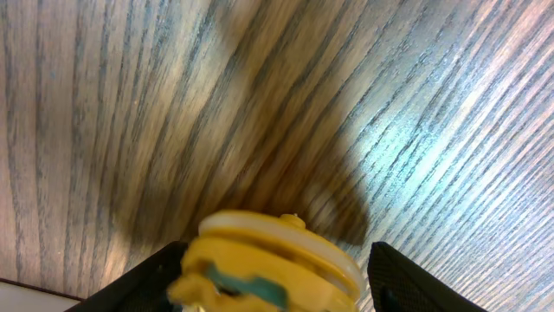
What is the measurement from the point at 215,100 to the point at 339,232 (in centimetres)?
6.3

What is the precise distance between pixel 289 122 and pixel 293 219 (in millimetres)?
33

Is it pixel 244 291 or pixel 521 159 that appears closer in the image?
pixel 244 291

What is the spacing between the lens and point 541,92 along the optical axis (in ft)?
0.256

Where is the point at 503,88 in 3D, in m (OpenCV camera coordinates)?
(0.064, -0.018, 0.077)

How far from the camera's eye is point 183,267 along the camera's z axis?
0.080 m

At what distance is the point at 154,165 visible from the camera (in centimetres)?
8.7

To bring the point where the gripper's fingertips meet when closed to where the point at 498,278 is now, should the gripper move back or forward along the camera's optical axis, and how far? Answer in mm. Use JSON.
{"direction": "forward", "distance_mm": 19}

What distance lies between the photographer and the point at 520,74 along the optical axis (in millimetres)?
76

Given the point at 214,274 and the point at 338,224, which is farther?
the point at 338,224

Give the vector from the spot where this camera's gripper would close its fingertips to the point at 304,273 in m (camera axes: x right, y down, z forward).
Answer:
(0.007, -0.007, -0.028)

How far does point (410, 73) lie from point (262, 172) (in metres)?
0.050

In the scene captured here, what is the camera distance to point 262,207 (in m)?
0.095

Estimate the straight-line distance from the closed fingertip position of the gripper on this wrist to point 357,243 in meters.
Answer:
0.032

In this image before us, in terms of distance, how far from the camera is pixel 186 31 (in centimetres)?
6.9

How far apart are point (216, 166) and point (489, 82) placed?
81 mm

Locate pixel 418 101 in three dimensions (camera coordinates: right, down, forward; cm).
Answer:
(4.1, -1.5, 7.9)

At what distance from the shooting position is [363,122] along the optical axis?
0.081m

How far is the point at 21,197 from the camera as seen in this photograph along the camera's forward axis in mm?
91

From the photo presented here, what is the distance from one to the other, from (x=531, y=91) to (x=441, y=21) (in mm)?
35

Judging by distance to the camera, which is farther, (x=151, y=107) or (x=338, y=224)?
(x=338, y=224)

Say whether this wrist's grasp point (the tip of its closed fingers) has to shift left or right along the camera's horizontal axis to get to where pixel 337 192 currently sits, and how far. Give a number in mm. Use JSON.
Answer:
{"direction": "right", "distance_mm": 21}

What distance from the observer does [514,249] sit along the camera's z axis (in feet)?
0.347

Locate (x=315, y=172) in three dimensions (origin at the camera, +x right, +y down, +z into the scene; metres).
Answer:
(0.013, 0.006, 0.089)
